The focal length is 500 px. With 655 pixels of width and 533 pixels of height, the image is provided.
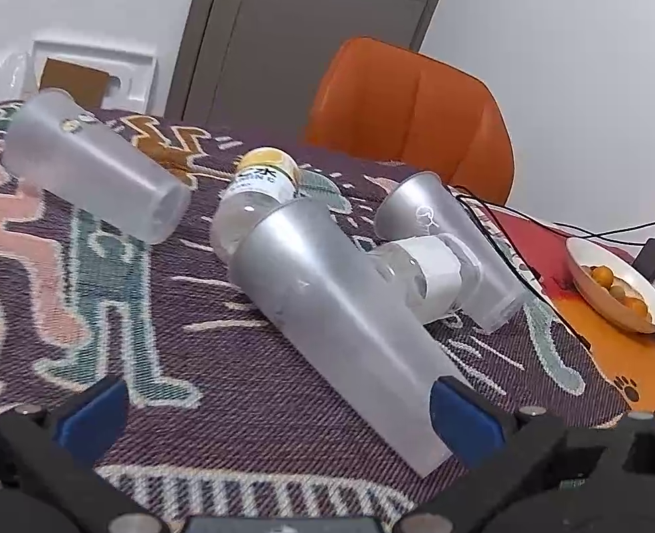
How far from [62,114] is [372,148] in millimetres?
657

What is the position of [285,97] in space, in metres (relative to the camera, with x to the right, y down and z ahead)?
(-0.150, -0.629, 1.778)

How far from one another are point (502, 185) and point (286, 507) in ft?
2.875

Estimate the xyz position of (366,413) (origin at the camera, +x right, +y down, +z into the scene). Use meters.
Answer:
(0.024, 0.087, 0.286)

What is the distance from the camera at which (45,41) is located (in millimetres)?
1366

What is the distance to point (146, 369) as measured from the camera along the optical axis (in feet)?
0.880

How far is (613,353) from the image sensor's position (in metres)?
0.515

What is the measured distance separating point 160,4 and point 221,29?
0.235m

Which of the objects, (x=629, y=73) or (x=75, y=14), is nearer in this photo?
(x=629, y=73)

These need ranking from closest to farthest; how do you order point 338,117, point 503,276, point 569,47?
point 503,276 < point 338,117 < point 569,47

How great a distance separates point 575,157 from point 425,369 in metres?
1.062

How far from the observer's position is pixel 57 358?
0.247 m

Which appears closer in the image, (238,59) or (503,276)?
(503,276)

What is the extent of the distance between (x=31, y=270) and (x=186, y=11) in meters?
1.513

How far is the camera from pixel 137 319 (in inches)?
11.63

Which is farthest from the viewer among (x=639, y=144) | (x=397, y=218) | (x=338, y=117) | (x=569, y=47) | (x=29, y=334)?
(x=569, y=47)

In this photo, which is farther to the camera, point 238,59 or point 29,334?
point 238,59

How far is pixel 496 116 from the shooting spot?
0.970 metres

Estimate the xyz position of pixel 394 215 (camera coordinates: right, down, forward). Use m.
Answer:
(0.062, -0.047, 0.455)

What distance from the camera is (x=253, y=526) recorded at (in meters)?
0.060

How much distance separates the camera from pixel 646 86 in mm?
905

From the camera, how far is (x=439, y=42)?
165.7 centimetres
